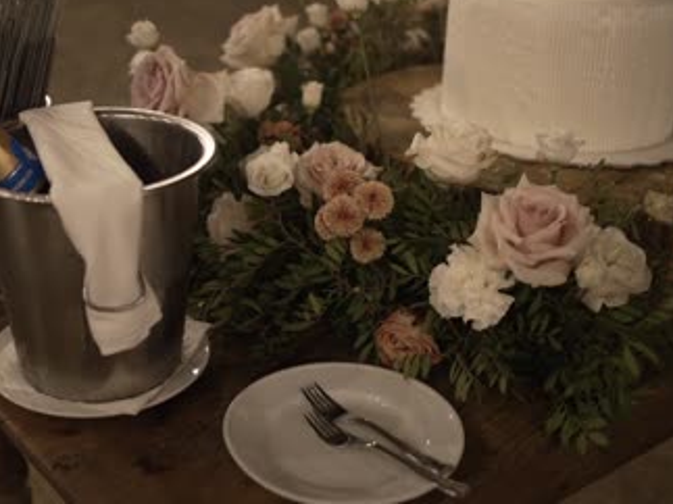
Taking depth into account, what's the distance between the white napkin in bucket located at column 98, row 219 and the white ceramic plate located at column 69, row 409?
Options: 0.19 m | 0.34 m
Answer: 0.19 m
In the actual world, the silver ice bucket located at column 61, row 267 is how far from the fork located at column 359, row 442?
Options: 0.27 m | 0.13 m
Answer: 0.27 m
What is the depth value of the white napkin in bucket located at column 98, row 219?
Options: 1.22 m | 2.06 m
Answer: 1.22 m
